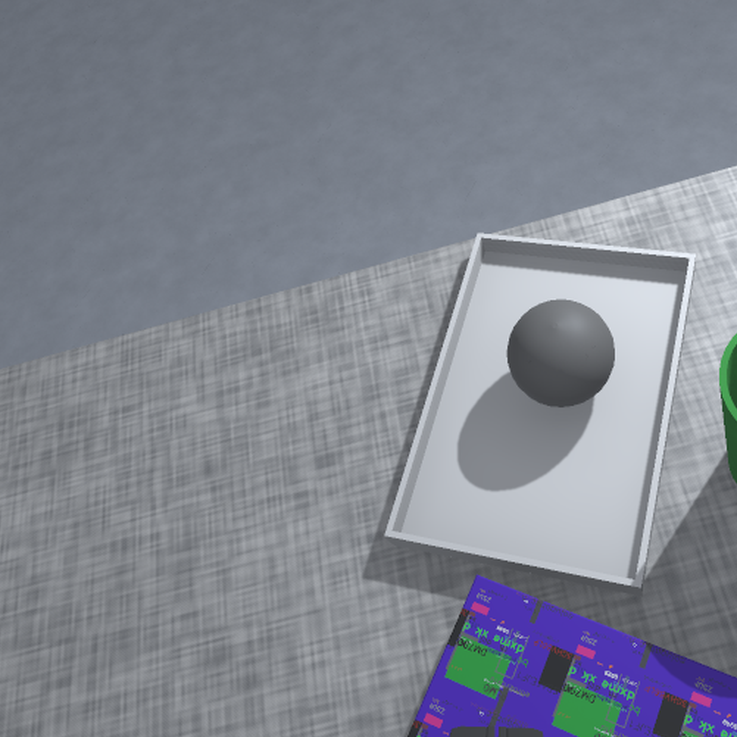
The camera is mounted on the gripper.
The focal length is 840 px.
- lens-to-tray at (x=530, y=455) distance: 447 millimeters.
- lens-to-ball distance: 412 millimeters.
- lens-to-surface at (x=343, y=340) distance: 507 millimeters.
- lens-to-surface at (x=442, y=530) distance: 435 millimeters.
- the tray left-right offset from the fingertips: Right by 14 millimeters.
